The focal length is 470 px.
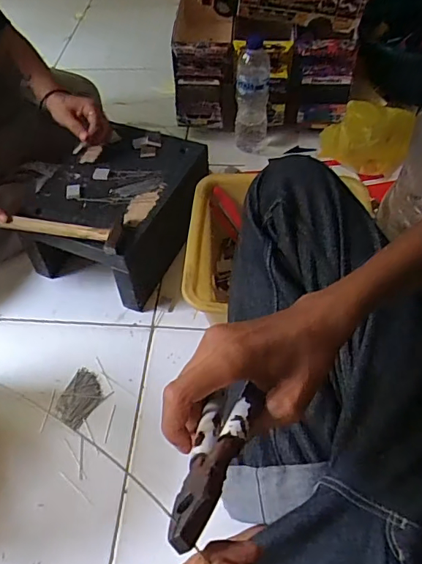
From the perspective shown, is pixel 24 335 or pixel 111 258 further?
pixel 24 335

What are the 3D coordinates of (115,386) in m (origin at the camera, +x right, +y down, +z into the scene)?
(-0.137, 0.149, 0.680)

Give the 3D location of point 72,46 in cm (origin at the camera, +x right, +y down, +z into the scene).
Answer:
(-46.5, -78.7, 156.0)

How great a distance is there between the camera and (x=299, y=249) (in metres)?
0.496

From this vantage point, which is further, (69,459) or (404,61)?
(404,61)

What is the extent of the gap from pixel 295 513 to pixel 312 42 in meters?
0.825

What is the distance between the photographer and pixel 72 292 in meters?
0.787

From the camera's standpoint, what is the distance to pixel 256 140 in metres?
0.982

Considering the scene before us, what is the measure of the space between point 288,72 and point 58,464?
0.804 meters

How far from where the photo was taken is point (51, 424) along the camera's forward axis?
0.645 m

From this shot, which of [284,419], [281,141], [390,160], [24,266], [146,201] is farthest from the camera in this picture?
[281,141]

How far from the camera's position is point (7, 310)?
76.6 cm

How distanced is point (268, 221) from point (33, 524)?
1.507 feet

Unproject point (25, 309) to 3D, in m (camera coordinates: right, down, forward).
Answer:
(-0.302, 0.044, 0.767)

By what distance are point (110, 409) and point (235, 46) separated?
2.370 ft

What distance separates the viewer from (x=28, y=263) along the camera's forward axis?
31.65 inches

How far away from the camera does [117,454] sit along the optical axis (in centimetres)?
62.4

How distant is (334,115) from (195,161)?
0.365 metres

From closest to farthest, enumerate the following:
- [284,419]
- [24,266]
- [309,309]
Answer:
[284,419] → [309,309] → [24,266]

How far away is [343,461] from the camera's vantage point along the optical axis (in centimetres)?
48.0

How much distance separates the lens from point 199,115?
0.993 meters

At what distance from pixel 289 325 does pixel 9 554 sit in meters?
0.463

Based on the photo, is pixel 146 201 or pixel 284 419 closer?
pixel 284 419
